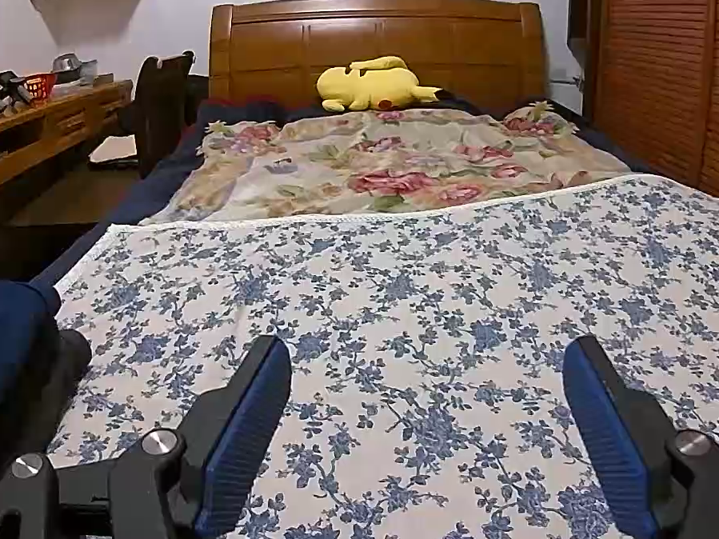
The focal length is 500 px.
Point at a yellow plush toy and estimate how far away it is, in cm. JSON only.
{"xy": [382, 83], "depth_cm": 179.4}
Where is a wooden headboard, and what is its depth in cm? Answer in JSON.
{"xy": [471, 47], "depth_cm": 198.4}
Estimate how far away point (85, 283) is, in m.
0.667
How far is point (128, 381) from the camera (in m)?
0.476
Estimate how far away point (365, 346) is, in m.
0.577
